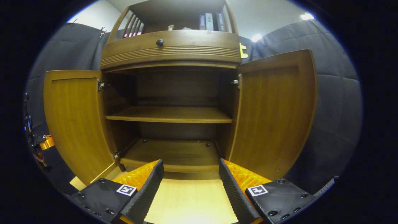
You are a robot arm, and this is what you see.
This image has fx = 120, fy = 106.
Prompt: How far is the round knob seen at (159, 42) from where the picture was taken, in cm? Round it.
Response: Roughly 29 cm.

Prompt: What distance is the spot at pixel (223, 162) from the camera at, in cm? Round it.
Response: 13 cm, roughly.

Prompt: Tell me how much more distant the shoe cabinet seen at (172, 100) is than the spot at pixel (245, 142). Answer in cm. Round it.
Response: Around 39 cm deeper.

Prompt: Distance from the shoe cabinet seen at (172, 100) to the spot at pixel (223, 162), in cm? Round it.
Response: The distance is about 63 cm.

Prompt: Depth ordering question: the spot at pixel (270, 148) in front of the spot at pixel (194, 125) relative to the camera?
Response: Yes

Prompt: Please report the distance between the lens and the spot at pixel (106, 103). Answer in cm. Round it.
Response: I'd say 37 cm.

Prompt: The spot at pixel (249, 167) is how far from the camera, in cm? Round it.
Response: Roughly 28 cm from the viewpoint.

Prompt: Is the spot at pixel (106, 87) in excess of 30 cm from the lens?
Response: Yes

